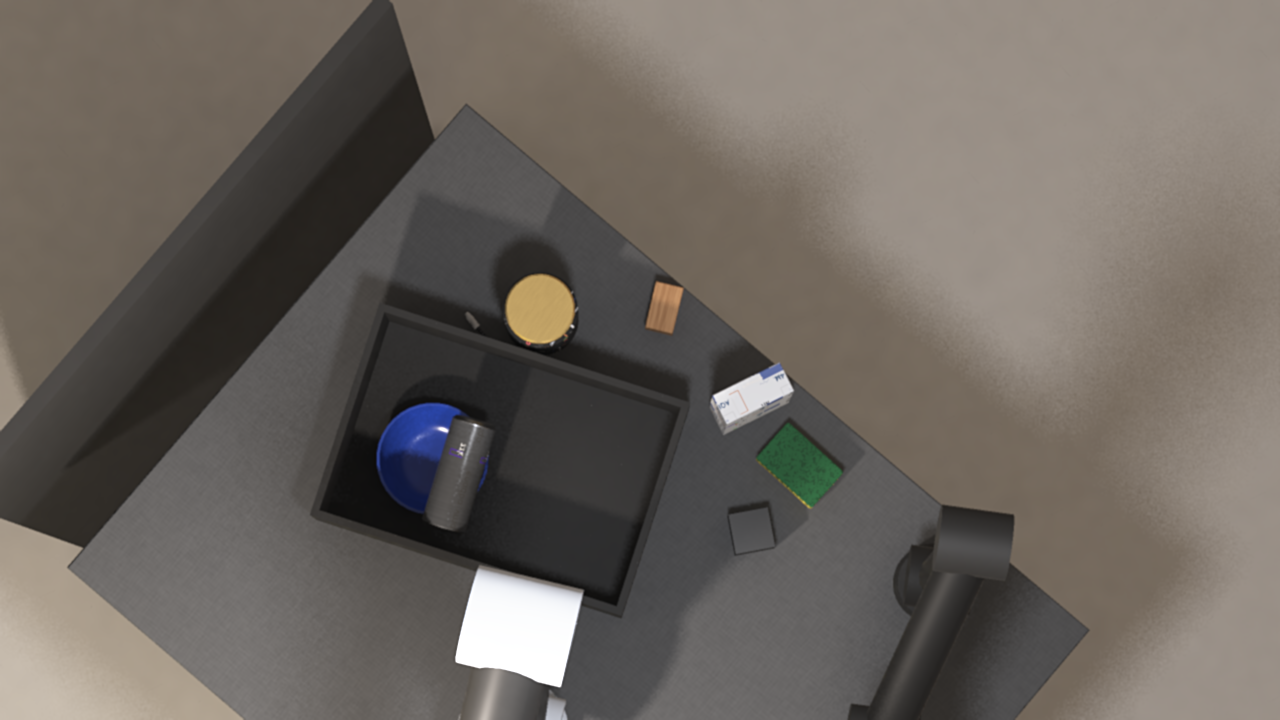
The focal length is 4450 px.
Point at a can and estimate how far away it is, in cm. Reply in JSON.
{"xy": [458, 474], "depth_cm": 518.1}
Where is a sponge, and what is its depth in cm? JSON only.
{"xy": [799, 465], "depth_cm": 525.4}
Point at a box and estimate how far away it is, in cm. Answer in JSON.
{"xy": [751, 398], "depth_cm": 510.9}
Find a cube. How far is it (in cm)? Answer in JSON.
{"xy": [751, 531], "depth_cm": 522.9}
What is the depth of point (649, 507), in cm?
515.9
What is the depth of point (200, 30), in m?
6.24
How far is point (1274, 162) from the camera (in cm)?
622.6
